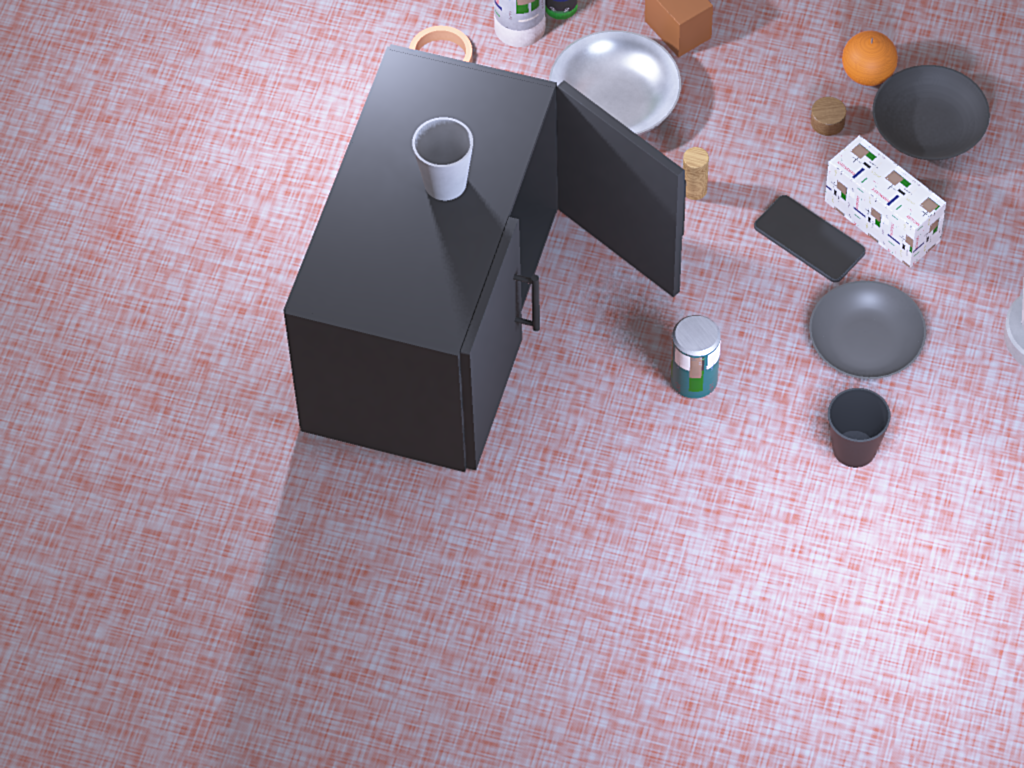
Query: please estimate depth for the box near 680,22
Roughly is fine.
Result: Close to 5.1 metres.
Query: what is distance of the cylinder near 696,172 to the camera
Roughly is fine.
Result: Maybe 4.9 metres.
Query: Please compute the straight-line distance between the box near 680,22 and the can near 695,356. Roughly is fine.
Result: About 0.6 metres.
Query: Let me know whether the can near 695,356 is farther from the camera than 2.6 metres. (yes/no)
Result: Yes.
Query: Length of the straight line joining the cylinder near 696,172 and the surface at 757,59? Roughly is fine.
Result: My estimate is 0.3 metres.
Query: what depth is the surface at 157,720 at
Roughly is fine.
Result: The camera is 4.6 metres from the surface at 157,720.
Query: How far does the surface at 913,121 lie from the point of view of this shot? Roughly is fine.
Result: Somewhere near 5.1 metres.
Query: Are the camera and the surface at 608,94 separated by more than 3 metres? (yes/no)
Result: Yes.
